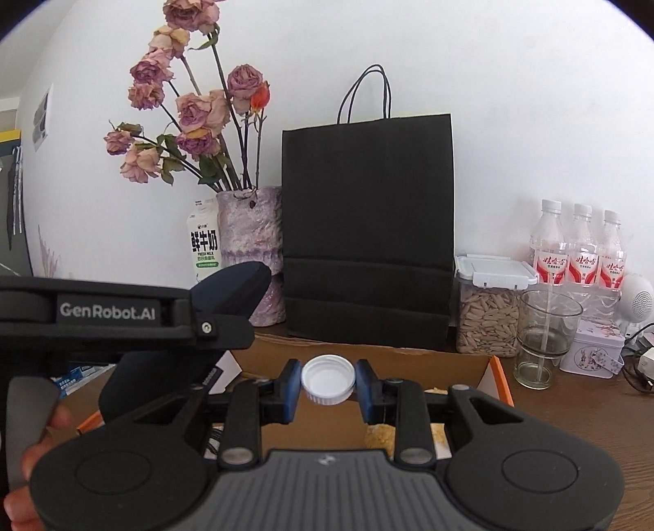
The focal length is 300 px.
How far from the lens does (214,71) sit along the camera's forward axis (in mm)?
515

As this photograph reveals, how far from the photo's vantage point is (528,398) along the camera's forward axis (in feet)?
0.97

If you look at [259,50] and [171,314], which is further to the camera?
[259,50]

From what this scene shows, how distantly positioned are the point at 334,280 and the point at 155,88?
1.528ft

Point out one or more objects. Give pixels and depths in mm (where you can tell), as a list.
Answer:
- cardboard box (371, 356)
- white bottle cap (328, 378): 125 mm
- black paper bag (368, 229): 404 mm

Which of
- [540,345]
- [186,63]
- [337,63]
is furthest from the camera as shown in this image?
[337,63]

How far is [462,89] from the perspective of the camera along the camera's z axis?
371mm

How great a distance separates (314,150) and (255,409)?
405mm

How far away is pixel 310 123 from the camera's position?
1.594 feet

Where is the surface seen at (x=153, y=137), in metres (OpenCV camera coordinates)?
(-0.470, -0.427, 0.642)

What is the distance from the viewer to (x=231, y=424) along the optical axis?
6.8 cm

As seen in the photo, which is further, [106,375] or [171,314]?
[106,375]

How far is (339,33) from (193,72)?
1.213 ft

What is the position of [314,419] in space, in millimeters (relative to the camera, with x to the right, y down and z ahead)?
(-14, 132, 307)

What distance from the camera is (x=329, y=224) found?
1.393 feet

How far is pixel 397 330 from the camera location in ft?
1.40

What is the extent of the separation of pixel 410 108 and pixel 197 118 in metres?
0.33

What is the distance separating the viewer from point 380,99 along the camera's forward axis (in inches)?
16.88
